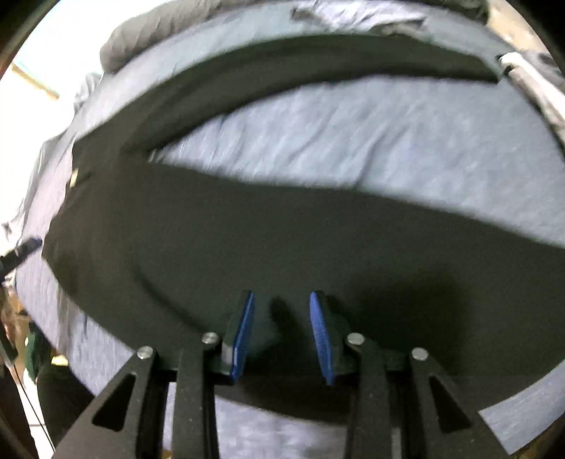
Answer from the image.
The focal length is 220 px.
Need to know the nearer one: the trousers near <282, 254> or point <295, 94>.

the trousers near <282, 254>

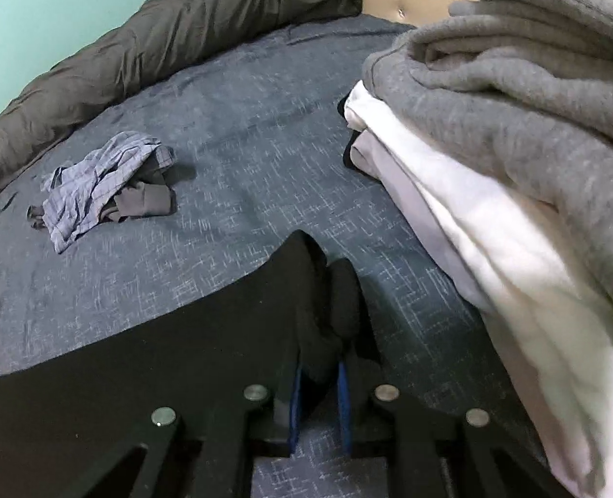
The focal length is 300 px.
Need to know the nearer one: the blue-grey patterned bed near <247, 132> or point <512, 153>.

point <512, 153>

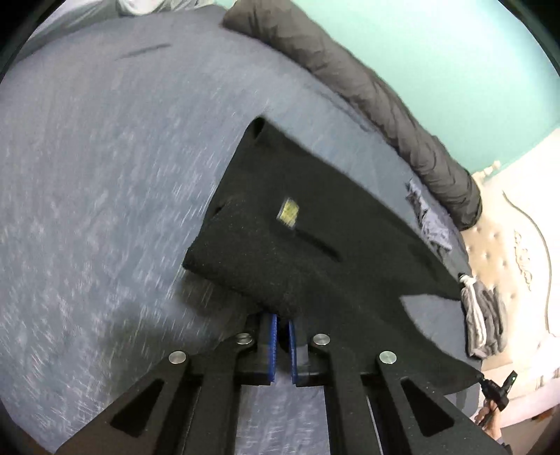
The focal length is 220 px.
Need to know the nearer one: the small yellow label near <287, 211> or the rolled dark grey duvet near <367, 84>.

the small yellow label

